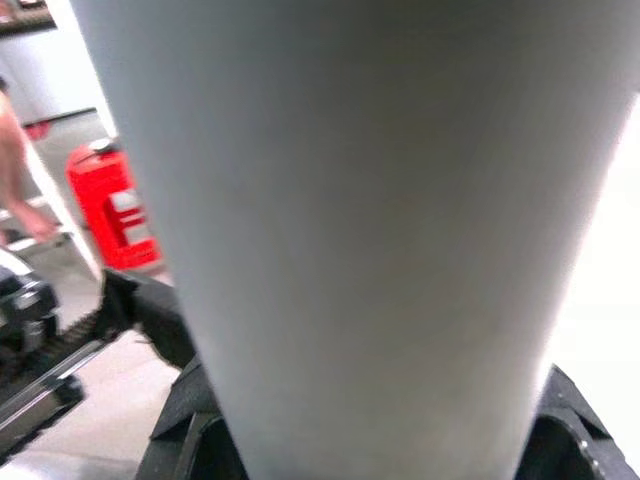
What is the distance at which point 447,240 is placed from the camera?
46mm

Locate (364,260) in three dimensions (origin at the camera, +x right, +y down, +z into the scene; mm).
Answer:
(5, 3, 47)

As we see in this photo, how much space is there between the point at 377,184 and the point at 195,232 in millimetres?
26

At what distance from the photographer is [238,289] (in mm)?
53

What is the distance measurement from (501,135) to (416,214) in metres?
0.012

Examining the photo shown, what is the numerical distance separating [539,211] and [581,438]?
38mm

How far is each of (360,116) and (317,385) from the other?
36 millimetres

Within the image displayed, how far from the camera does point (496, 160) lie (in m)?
0.044

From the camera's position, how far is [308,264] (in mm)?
48

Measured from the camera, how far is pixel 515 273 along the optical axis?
1.93 inches

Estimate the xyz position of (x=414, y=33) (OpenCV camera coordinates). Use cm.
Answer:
(0.9, -1.9, 3.9)

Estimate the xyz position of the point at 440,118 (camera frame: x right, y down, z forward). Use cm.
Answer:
(1.2, -1.2, 4.2)

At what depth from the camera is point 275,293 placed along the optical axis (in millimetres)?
51

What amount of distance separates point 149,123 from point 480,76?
38mm

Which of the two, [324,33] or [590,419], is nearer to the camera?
[324,33]

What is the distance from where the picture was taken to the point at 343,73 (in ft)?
0.132

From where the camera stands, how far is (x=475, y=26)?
3.9 centimetres

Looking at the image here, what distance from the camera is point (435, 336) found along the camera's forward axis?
5.1cm
